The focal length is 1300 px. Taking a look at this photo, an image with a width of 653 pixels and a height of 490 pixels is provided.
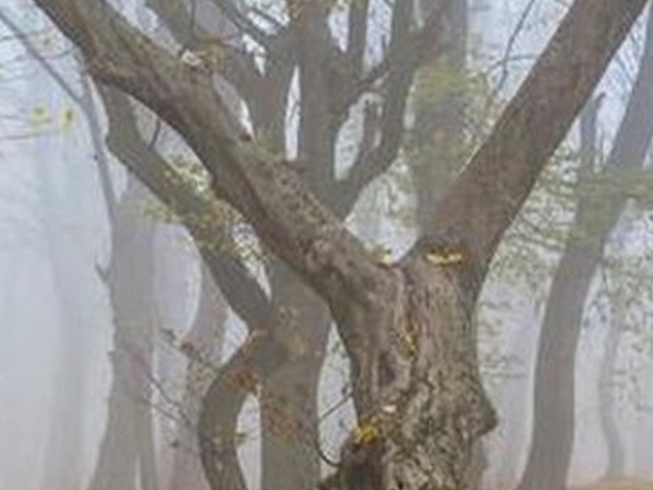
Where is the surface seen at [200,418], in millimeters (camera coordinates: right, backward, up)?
(-1077, -11051, -1479)

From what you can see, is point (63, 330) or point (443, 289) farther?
point (63, 330)

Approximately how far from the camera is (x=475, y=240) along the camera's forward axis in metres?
8.21

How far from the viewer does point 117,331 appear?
23558 millimetres

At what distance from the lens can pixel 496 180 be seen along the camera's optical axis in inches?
332

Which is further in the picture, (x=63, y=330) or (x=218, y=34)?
(x=63, y=330)

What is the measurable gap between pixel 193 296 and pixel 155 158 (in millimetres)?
33044

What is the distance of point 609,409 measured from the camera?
30.7 metres

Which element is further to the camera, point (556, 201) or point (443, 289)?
point (556, 201)

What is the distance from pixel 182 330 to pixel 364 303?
1011 inches

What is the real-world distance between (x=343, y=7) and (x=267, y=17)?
1.71 meters

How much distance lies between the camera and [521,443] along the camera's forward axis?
1374 inches

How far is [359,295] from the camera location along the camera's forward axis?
7740 millimetres

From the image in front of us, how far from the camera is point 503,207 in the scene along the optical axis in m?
8.40

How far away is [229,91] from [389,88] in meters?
11.6

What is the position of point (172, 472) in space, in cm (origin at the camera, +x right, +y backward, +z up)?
(-258, -2158, -381)

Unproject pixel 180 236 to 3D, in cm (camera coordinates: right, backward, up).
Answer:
(-311, -2770, 18)

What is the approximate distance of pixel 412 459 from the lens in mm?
7005

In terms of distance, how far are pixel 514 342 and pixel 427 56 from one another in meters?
26.0

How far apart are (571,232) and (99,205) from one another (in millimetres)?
30304

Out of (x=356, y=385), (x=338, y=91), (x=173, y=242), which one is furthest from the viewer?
(x=173, y=242)

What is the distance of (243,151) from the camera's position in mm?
8091

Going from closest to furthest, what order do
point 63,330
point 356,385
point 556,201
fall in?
point 356,385
point 556,201
point 63,330
